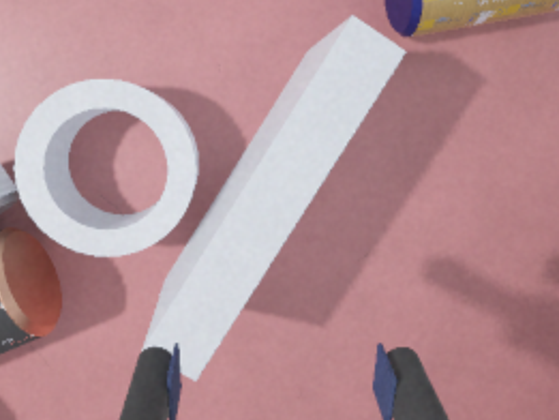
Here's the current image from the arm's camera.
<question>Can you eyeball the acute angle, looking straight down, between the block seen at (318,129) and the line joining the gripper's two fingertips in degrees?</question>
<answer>58 deg</answer>
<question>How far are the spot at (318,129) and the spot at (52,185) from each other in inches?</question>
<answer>7 in</answer>
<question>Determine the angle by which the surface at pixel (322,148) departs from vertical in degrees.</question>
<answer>90 deg</answer>
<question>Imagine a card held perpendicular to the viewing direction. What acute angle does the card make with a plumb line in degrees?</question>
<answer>77 deg</answer>
